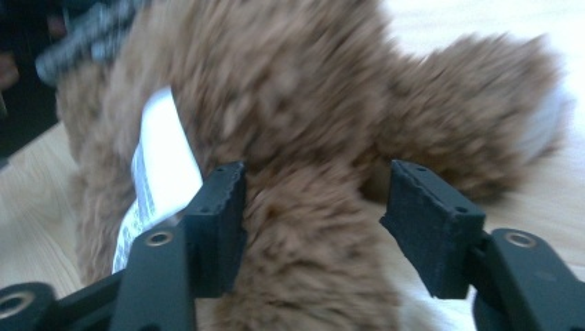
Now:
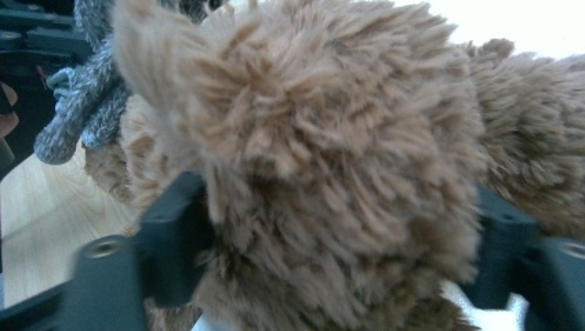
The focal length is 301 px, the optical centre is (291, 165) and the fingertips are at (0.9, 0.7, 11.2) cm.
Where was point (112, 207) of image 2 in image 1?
[67, 210]
